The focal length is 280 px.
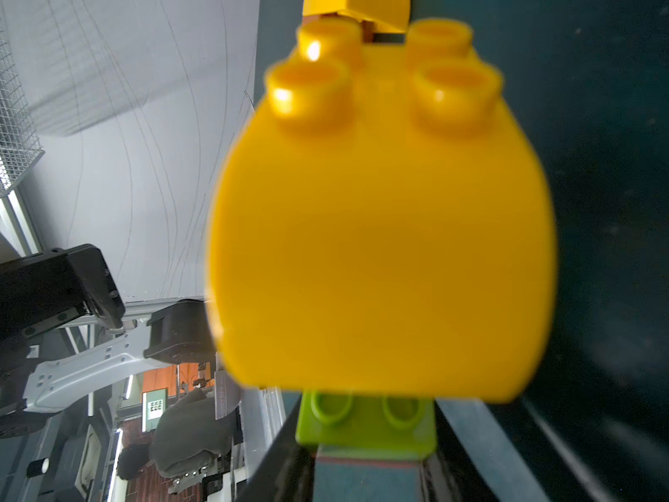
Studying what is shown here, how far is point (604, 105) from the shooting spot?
60 mm

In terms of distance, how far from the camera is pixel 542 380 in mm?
76

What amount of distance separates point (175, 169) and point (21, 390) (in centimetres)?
41.5

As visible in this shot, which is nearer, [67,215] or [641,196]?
[641,196]

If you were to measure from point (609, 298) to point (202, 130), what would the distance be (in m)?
0.68

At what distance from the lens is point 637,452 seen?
5.8 centimetres

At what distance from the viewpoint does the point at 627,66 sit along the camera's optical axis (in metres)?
0.06

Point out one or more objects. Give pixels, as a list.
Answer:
- yellow cap (381, 226)

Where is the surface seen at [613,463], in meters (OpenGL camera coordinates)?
(0.066, -0.047, -0.062)

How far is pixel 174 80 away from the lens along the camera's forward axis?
0.54 m

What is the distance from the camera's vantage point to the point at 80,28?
19.05 inches

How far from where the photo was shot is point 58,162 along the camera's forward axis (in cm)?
59.6

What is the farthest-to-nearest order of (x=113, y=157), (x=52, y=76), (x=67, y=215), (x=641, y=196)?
(x=67, y=215), (x=113, y=157), (x=52, y=76), (x=641, y=196)

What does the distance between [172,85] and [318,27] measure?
608 millimetres

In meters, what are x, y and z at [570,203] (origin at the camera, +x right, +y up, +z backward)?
(0.061, 0.012, -0.068)

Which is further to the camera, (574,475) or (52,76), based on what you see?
(52,76)

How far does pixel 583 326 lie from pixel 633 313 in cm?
1.1

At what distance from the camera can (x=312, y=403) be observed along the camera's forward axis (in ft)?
0.23
